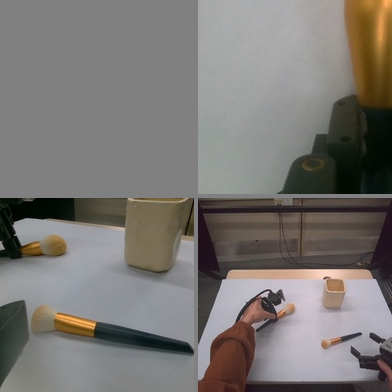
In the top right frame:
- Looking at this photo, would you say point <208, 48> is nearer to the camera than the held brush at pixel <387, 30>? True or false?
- false
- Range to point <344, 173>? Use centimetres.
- 6.9 centimetres
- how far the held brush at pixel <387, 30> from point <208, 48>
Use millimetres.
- 66 millimetres
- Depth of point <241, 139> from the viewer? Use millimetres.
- 112 millimetres
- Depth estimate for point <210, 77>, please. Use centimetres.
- 11.0 centimetres
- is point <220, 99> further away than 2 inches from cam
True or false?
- true
